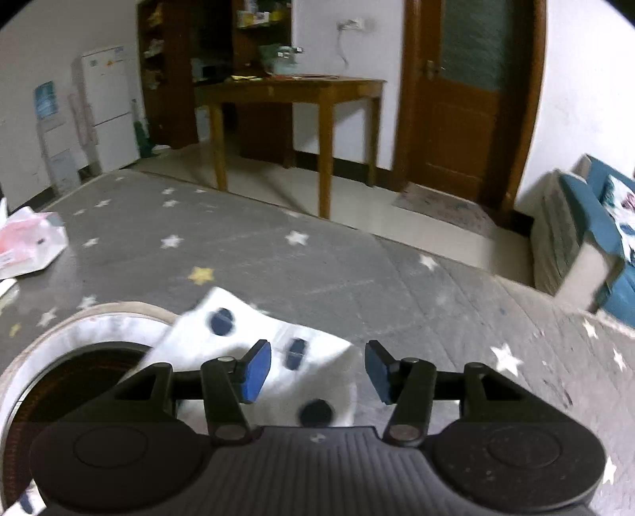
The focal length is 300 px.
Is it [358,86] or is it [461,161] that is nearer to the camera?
[358,86]

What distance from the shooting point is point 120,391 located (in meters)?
0.066

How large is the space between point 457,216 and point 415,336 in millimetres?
1774

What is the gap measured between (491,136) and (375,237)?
1872mm

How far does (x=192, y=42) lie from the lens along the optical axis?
2.408m

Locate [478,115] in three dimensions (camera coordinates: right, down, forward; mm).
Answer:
(1065, -1058, 1524)

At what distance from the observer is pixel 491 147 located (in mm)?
1590

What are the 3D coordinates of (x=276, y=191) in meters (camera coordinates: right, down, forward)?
(-0.281, -0.580, 1.949)

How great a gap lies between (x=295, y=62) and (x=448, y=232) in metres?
1.382

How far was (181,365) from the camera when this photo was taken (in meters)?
0.167

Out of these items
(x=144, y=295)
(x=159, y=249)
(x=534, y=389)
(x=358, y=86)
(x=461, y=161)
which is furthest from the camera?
(x=461, y=161)

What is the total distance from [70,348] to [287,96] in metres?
1.314

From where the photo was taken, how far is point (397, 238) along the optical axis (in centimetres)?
151.8

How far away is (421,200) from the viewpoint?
6.128 ft

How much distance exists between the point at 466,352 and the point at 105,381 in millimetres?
279

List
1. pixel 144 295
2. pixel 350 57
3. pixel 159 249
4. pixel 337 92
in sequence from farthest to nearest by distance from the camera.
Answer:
pixel 350 57
pixel 337 92
pixel 159 249
pixel 144 295

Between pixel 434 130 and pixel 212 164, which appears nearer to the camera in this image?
pixel 434 130

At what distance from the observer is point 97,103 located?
197.3 centimetres

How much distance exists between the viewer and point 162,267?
10.80 inches

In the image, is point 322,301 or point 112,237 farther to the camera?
point 112,237

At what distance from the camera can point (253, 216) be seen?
1.145ft

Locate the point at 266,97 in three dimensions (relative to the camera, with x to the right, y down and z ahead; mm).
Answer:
(-242, -851, 1212)

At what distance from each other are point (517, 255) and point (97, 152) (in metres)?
3.731
